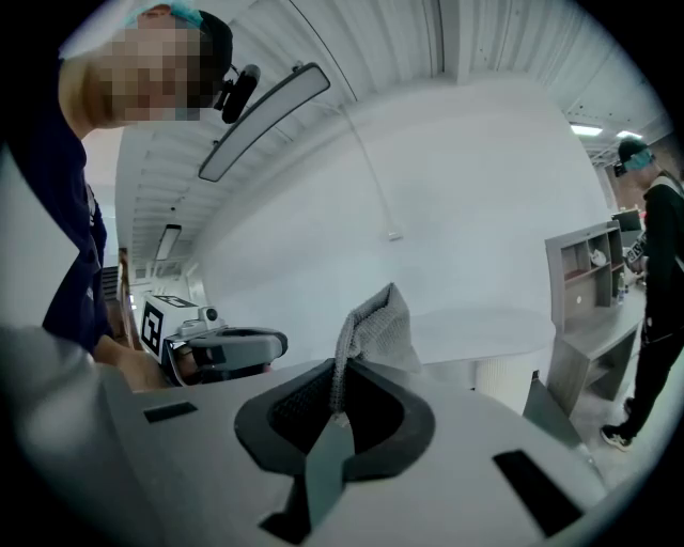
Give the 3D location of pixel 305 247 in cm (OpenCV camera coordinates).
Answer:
(-31.0, -26.2, 136.6)

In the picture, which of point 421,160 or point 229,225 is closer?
point 421,160

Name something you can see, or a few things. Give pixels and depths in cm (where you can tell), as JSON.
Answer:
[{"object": "person", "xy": [652, 277]}, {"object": "cloth", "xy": [374, 327], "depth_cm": 11.5}]

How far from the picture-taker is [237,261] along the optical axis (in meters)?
1.832

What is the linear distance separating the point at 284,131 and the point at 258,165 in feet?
1.731

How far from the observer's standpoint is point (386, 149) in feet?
3.227

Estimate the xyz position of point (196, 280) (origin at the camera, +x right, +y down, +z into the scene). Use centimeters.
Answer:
(-292.8, 5.8, 262.3)

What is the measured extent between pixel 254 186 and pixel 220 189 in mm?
540

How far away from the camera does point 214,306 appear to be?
230.5cm

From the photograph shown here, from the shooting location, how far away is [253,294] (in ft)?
5.737

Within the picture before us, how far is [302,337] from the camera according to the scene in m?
1.491

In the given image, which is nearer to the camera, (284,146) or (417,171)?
(417,171)

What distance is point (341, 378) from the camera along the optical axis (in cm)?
9.5

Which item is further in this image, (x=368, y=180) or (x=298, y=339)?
(x=298, y=339)

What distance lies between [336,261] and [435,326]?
867 mm

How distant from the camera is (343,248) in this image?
1.214m

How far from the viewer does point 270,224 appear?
1.518 metres

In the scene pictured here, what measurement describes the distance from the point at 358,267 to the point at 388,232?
0.331 m
